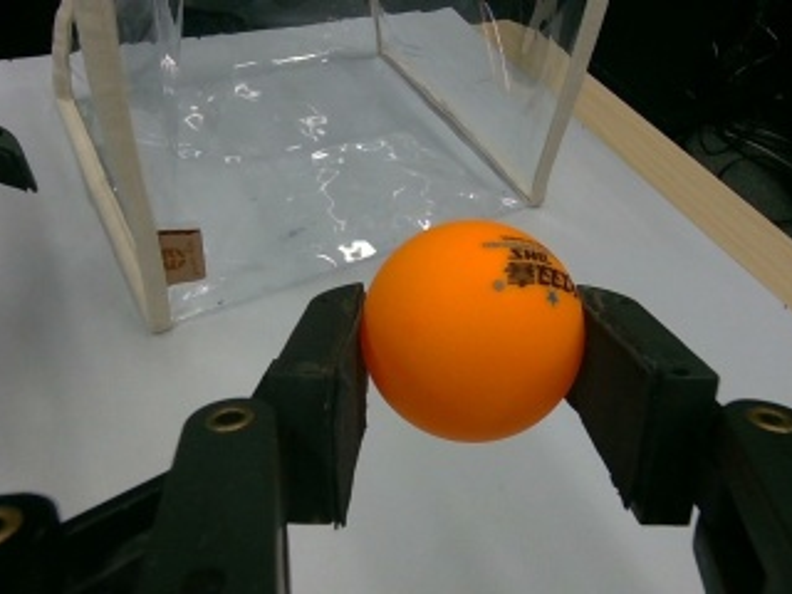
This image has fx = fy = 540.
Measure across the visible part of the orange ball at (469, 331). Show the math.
Physical size: about 3.2 cm
Opposite edges: (362, 331), (582, 331)
Apparent size = 582 - 362 = 220 px
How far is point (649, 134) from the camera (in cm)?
48.6
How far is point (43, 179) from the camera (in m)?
0.311
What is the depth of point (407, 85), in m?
0.433
